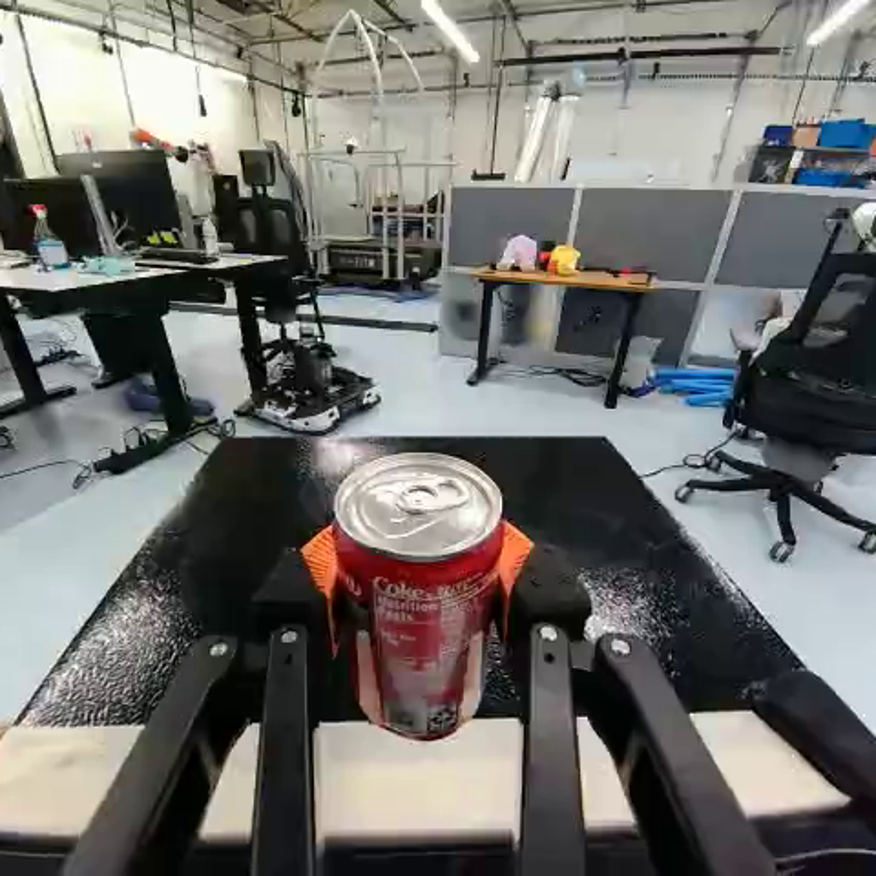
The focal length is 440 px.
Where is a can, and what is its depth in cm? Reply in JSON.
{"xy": [420, 515], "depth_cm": 13.7}
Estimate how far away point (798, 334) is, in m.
1.44
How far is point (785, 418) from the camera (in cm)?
151.5
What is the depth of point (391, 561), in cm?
12.5
